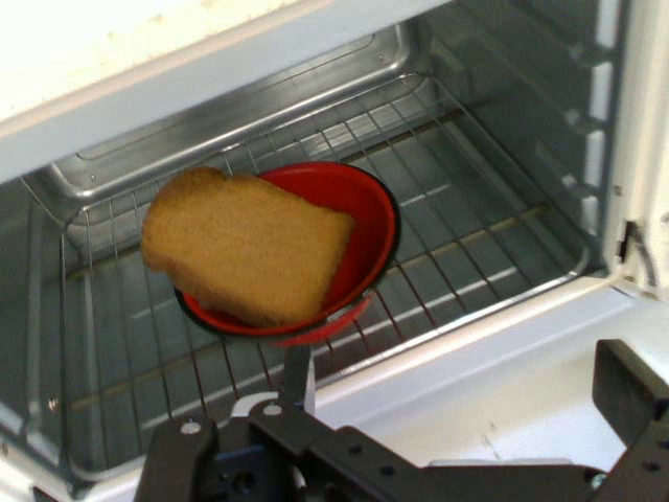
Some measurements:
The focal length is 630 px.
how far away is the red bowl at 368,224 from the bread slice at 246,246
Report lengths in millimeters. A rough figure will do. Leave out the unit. 85
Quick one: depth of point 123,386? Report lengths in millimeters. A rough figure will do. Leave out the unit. 468
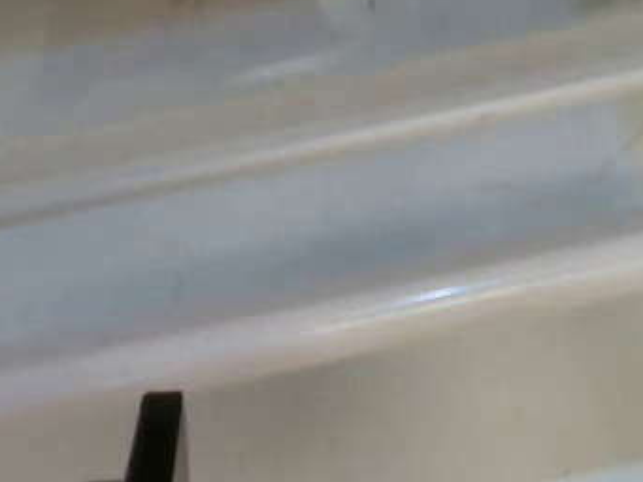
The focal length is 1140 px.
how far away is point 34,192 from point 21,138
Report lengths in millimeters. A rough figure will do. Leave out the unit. 205
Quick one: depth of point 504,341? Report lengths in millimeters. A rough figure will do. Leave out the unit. 382
